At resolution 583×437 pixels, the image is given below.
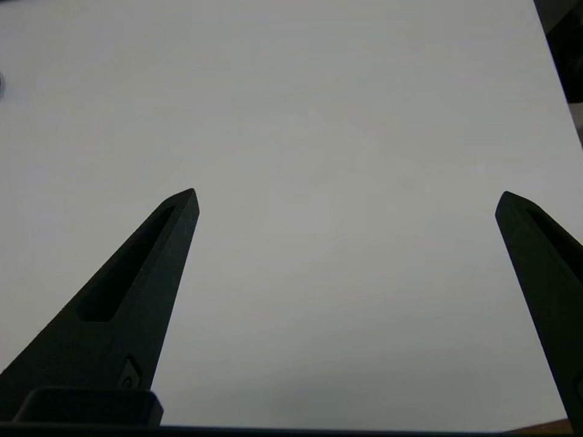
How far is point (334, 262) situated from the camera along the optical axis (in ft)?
0.868

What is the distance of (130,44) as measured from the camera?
303 mm

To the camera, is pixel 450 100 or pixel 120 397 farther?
pixel 450 100

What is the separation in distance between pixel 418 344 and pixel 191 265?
15.7cm

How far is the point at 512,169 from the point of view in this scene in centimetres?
28.4

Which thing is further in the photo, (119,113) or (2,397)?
(119,113)

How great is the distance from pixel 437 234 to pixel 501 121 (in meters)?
0.107

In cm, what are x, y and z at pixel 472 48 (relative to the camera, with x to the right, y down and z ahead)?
(14.6, -13.8, 31.0)

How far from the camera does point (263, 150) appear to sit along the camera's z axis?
0.284m

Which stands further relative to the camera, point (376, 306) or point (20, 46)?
point (20, 46)

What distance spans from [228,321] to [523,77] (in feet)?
0.961

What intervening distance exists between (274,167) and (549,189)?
20.3 cm

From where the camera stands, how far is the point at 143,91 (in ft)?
0.961

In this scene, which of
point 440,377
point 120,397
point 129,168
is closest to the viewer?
point 120,397

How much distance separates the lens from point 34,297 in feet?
0.835

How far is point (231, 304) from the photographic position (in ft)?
0.840

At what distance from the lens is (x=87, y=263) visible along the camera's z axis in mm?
261

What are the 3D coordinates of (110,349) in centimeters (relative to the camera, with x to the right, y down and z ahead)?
(-3.4, 2.5, 7.5)

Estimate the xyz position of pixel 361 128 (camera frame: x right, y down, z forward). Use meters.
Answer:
(0.052, -0.067, 0.290)

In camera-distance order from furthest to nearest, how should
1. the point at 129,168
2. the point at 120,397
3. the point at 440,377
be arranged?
the point at 129,168, the point at 440,377, the point at 120,397

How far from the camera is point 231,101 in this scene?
0.293 meters

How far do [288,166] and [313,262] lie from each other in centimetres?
7.1

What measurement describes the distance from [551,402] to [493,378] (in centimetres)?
4.0
